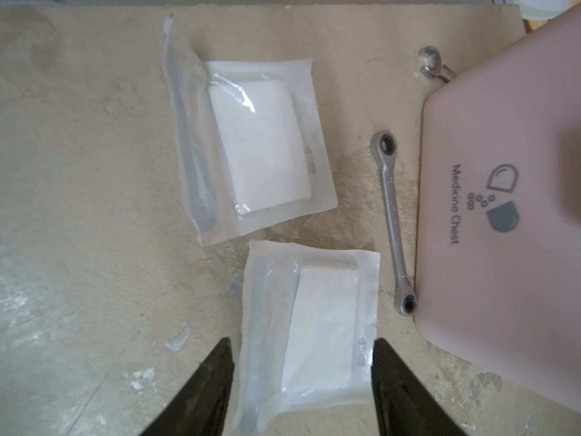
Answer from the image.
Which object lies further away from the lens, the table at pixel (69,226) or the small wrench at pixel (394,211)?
The small wrench.
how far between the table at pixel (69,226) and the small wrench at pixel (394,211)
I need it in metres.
Roughly 0.202 m.
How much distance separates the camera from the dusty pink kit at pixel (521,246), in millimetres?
Roughly 132 mm.
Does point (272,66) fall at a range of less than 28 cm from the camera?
Yep.
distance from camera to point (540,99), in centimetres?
Roughly 13.2 cm.
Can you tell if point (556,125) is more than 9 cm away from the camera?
Yep.
